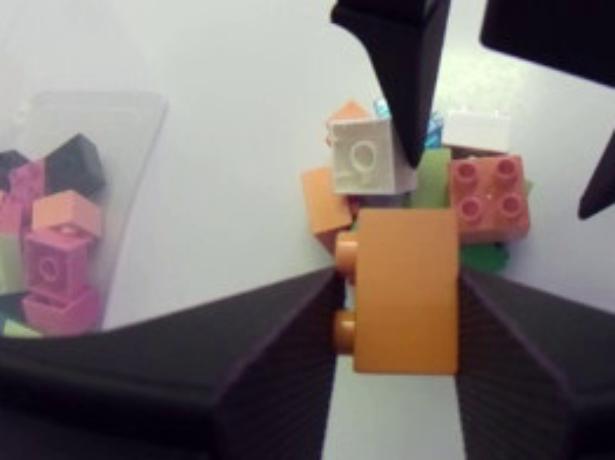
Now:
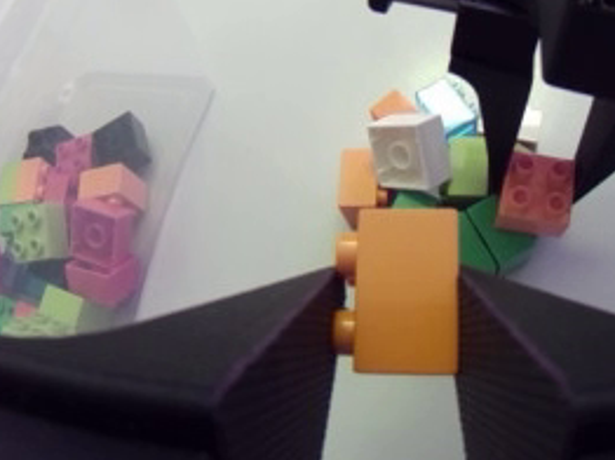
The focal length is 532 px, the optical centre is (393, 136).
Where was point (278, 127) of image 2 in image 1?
[235, 142]
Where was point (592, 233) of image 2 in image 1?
[576, 238]
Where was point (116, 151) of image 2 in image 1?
[69, 175]
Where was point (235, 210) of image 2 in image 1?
[195, 232]
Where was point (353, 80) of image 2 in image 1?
[312, 88]
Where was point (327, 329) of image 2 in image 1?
on the gripper
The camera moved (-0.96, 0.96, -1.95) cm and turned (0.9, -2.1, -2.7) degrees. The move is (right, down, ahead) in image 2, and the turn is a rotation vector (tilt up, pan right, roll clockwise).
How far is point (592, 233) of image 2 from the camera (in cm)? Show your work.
Match in image 1: (576, 238)
Lens distortion: too large to triangulate
Depth by eye: about 26.2 cm
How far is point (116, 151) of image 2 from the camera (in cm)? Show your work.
Match in image 1: (69, 175)
Lens distortion: too large to triangulate
Depth by eye: about 24.2 cm
